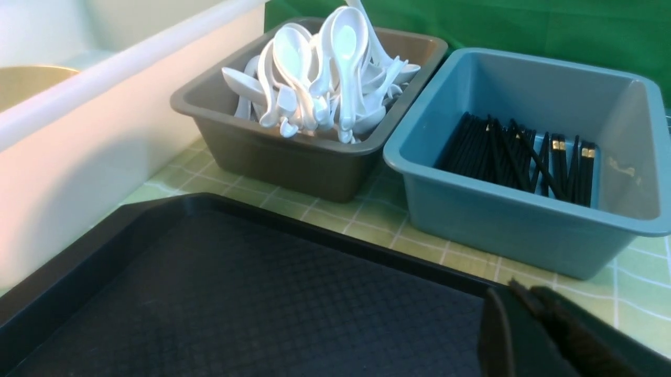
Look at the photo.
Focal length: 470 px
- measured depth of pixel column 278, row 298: 15.8 inches
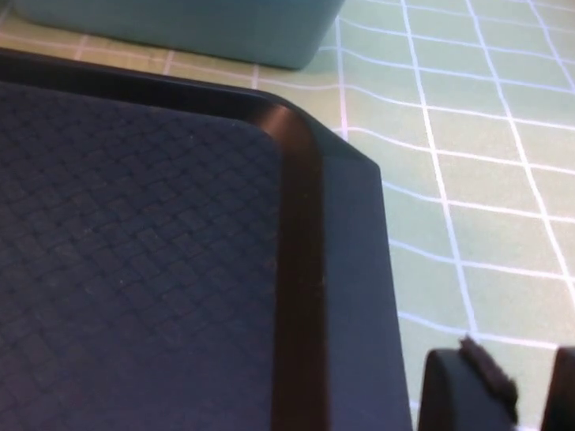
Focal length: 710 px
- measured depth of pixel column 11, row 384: 9.2 inches
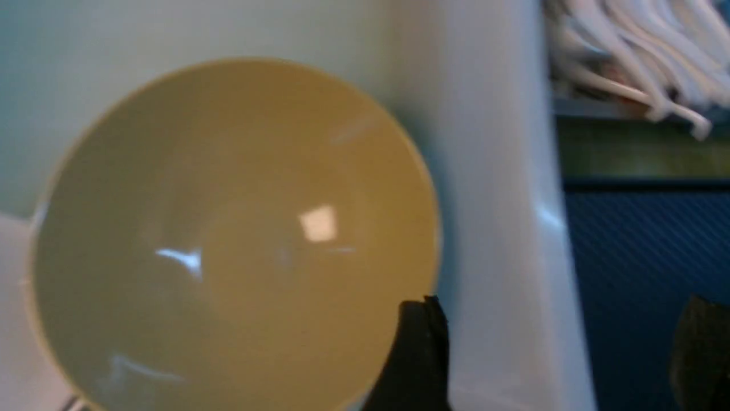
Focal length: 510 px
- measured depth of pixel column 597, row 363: 16.3 inches
